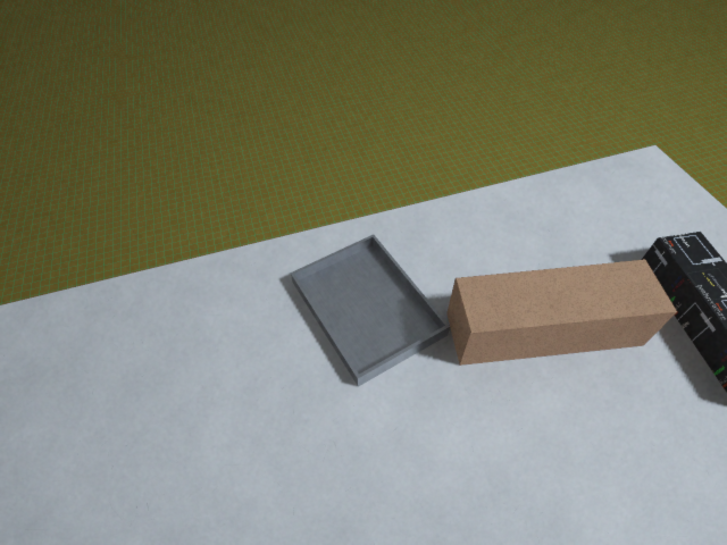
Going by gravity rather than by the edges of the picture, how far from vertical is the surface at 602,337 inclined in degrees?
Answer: 0 deg
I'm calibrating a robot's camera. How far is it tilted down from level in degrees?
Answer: 53 deg
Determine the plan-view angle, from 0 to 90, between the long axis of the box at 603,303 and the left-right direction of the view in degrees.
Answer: 6 deg
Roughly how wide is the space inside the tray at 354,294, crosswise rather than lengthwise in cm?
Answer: 11 centimetres
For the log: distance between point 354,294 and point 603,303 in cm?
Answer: 27 centimetres
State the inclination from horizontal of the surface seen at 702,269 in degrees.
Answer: 0 deg
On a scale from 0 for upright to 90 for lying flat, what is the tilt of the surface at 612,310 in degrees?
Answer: 90 deg
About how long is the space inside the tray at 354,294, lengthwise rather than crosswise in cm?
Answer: 15 centimetres
